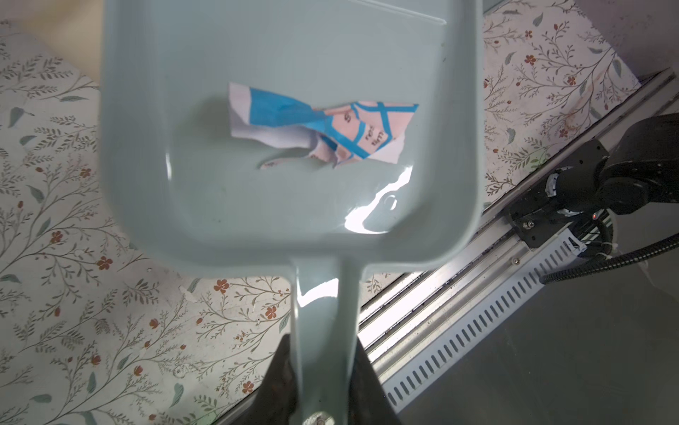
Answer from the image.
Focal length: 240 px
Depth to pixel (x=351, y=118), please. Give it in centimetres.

Its depth is about 9.3 cm.

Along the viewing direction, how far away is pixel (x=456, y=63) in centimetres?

I'd say 9.6 cm.

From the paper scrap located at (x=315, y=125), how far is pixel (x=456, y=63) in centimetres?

My estimate is 6.3 cm.

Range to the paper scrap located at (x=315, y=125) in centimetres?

Maybe 8.9 cm.

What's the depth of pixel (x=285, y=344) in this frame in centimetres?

Roughly 8.4 cm from the viewpoint.

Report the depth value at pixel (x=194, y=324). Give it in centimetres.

Approximately 32.7 cm.

